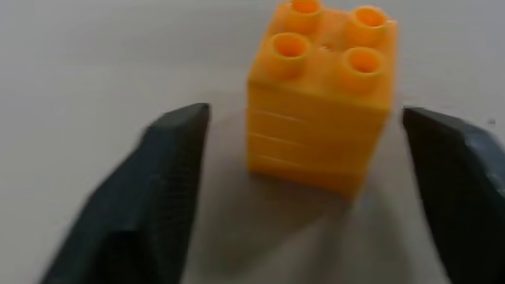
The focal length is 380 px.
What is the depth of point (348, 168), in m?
0.10
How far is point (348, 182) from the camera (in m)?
0.10
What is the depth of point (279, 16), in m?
0.10
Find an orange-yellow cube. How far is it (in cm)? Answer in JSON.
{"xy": [324, 66], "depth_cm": 8.8}
